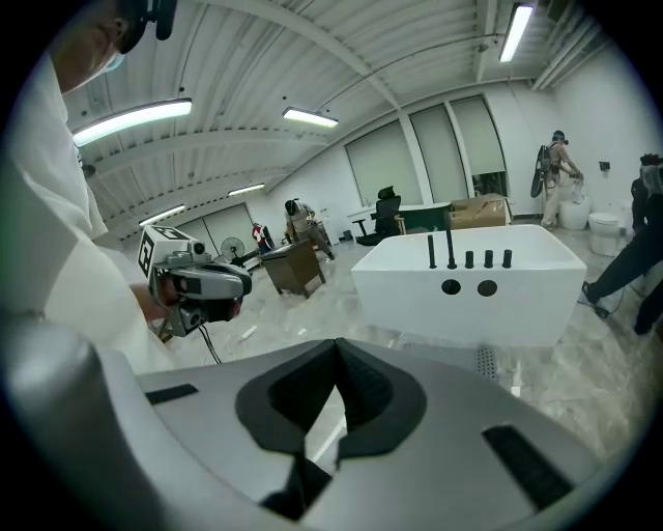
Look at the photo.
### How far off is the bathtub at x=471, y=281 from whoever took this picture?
The bathtub at x=471, y=281 lies at roughly 66.3 centimeters from the camera.

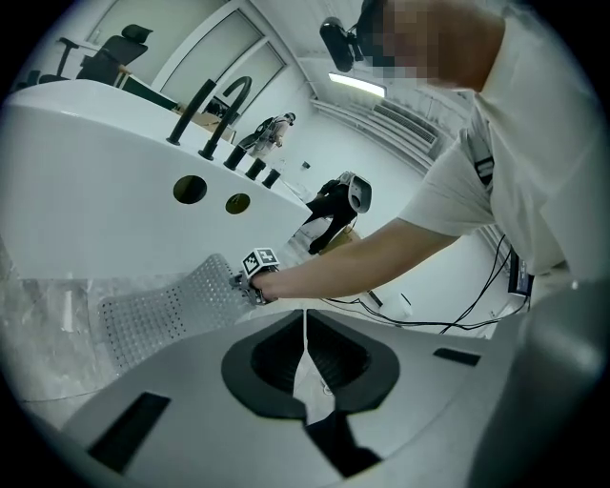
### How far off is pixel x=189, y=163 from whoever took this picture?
Pixel x=189, y=163 lies at roughly 30.8 centimeters from the camera.

